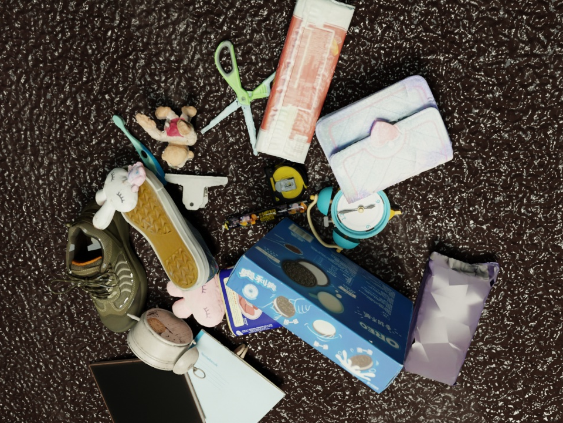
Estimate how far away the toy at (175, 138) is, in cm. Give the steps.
Edge pixels: (169, 107), (169, 166)
Real size ≈ 8.9 cm
Apparent size = 166 - 107 = 59 px
Focal length ≈ 540 px
Depth = focal length × real size / apparent size = 540 × 8.9 / 59 = 81.5 cm
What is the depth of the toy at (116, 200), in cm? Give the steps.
Edge pixels: (129, 165), (106, 227)
Real size ≈ 10.1 cm
Apparent size = √((129 - 106)² + (227 - 165)²) = 66 px
Depth = focal length × real size / apparent size = 540 × 10.1 / 66 = 82.6 cm
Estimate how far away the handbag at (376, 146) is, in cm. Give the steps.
Edge pixels: (329, 164), (439, 114)
Real size ≈ 16.2 cm
Apparent size = √((439 - 329)² + (164 - 114)²) = 121 px
Depth = focal length × real size / apparent size = 540 × 16.2 / 121 = 72.3 cm
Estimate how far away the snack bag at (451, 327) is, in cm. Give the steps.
Edge pixels: (464, 262), (428, 378)
Real size ≈ 17.9 cm
Apparent size = √((464 - 428)² + (378 - 262)²) = 121 px
Depth = focal length × real size / apparent size = 540 × 17.9 / 121 = 79.9 cm
